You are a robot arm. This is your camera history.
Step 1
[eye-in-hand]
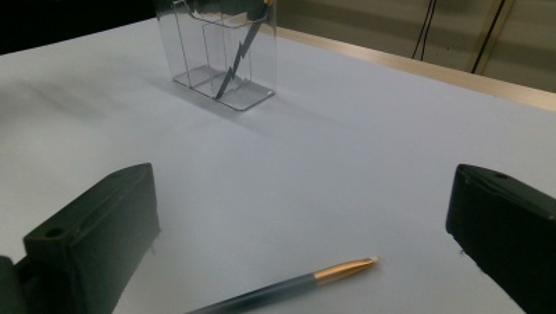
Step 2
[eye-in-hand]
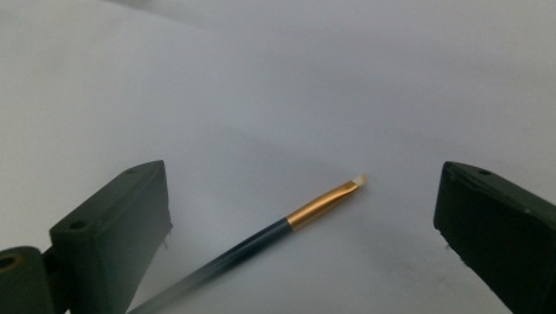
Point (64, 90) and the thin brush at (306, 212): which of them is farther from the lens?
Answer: point (64, 90)
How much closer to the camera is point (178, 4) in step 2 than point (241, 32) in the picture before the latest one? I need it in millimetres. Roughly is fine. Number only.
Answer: 61
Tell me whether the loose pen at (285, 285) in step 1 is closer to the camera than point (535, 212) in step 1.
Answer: no
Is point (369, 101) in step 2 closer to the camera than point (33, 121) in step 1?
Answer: yes
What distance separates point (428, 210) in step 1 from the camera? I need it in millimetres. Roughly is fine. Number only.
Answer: 211
